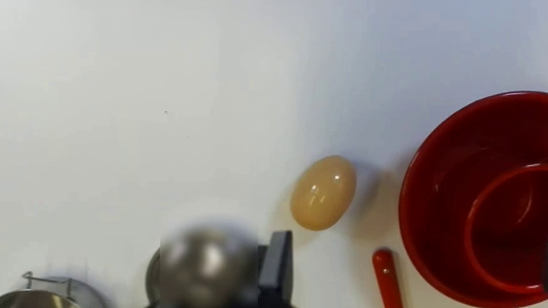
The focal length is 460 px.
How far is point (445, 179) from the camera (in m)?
0.371
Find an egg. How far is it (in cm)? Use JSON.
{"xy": [322, 195], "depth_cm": 34.6}
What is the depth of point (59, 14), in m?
0.344
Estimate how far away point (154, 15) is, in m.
0.345
